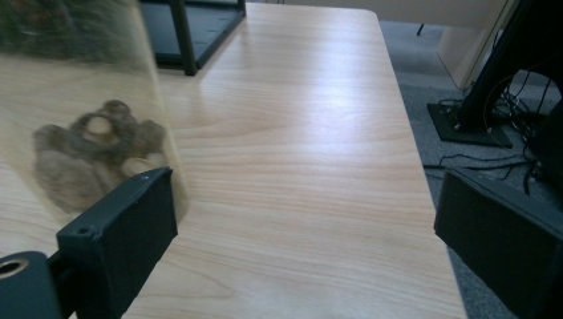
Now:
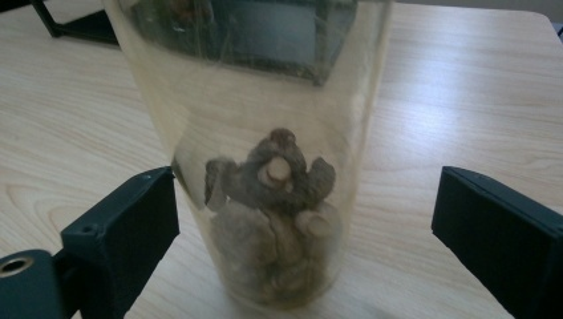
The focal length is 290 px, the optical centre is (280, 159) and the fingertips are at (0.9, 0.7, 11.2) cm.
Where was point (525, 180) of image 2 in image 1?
[336, 128]
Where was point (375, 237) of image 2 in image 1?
[218, 185]
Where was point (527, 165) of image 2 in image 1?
[341, 118]
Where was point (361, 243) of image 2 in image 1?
[206, 192]
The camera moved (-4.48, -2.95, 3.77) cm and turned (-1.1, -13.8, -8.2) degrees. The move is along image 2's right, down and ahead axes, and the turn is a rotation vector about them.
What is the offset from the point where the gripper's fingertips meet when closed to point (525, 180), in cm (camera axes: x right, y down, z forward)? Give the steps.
Match in image 1: (336, 128)
Lens distortion: small
Without the rotation = (336, 128) rotated by (1.1, 13.8, 8.2) degrees = (418, 134)
Parallax in x = 418 - 525 = -107 px
Pixels from centre = 418 - 280 = 138 px
Depth = (focal length * move right - pixels from centre * move ahead) / parallax = (290 * (-4.48) - 138 * 3.77) / (-107) = (-1299.2 - 520.26) / (-107) = -1819.46 / (-107) = 17.0 cm
Right of the camera = (x - centre x) * depth / focal length = (525 - 280) * 17.0 / 290 = 14.4 cm
Down from the camera = (y - centre y) * depth / focal length = (180 - 159) * 17.0 / 290 = 1.2 cm
Offset = (right, down, depth) - fingertips = (14.4, 1.2, 17.0) - (0.9, 0.7, 11.2) = (13.5, 0.5, 5.8) cm
Would the fingertips close on that exact spot? no
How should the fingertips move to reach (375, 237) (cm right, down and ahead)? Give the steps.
Match in image 1: (218, 185)
Lens distortion: small
Without the rotation = (218, 185) rotated by (1.1, 13.8, 8.2) degrees = (286, 175)
Parallax in x = 286 - 375 = -89 px
Pixels from centre = 286 - 280 = 6 px
Depth = (focal length * move right - pixels from centre * move ahead) / parallax = (290 * (-4.48) - 6 * 3.77) / (-89) = (-1299.2 - 22.62) / (-89) = -1321.82 / (-89) = 14.9 cm
Right of the camera = (x - centre x) * depth / focal length = (375 - 280) * 14.9 / 290 = 4.9 cm
Down from the camera = (y - centre y) * depth / focal length = (237 - 159) * 14.9 / 290 = 4.0 cm
Offset = (right, down, depth) - fingertips = (4.9, 4.0, 14.9) - (0.9, 0.7, 11.2) = (4.0, 3.3, 3.7) cm
Would the fingertips close on that exact spot? no
